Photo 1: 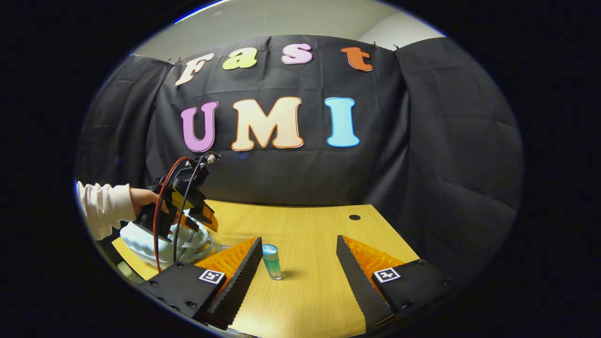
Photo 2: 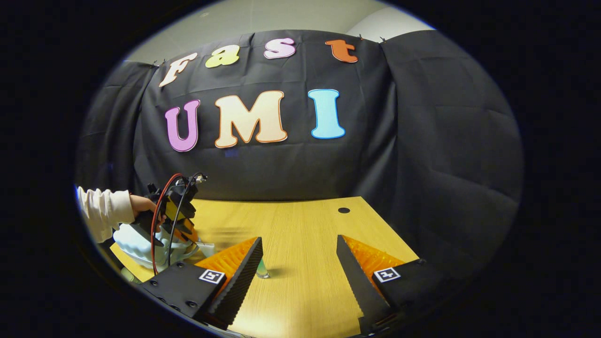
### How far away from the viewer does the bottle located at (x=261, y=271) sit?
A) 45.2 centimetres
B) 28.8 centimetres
B

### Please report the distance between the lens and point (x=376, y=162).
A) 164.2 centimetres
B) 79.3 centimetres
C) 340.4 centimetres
B

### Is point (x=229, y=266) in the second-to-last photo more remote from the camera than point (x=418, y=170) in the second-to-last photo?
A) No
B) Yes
A

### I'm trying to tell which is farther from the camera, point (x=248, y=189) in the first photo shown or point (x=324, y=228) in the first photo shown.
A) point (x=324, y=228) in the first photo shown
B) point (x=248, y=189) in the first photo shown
B

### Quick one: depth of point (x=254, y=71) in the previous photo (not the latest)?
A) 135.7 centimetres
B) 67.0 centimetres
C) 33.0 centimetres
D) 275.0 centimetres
B

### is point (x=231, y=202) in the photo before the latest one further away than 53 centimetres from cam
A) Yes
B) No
A

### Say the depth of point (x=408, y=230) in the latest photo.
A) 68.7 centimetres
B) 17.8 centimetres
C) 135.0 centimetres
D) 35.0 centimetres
A

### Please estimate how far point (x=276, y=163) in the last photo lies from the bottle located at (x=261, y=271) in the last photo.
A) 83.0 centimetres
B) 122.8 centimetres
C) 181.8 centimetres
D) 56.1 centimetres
D

